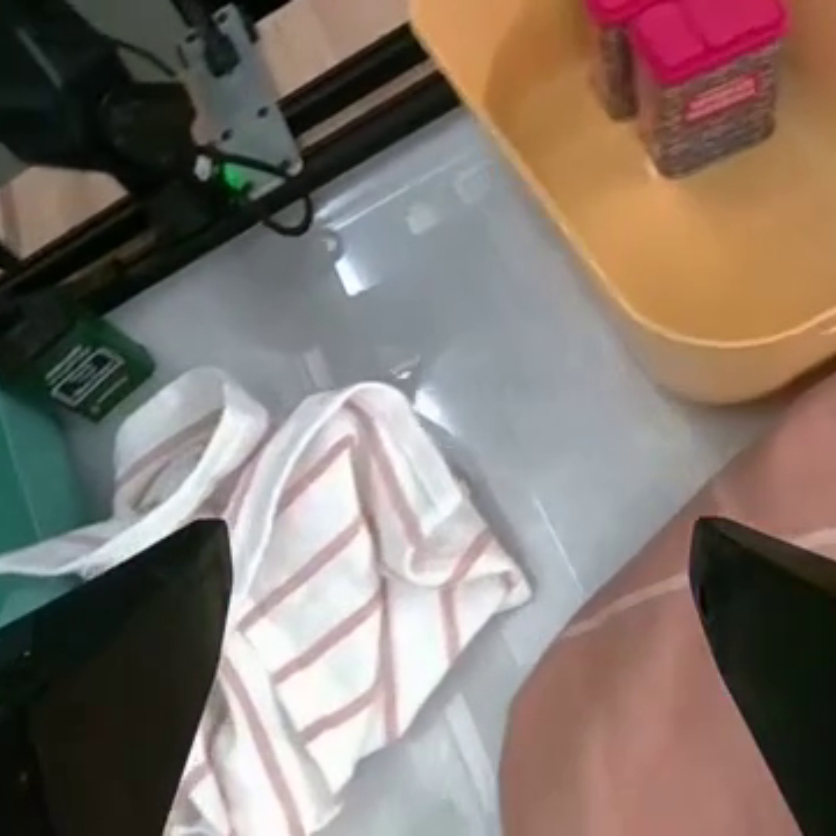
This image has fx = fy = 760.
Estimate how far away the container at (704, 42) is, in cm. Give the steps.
Real size ≈ 6.9 cm
Edges: (637, 88), (776, 88)
Size in pixels = 776 − 637 = 139 px
Depth = focal length × real size / size in pixels = 760 × 6.9 / 139 = 37.7 cm
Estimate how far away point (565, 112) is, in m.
0.466
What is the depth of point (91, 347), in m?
0.470
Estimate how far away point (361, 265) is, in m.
0.485
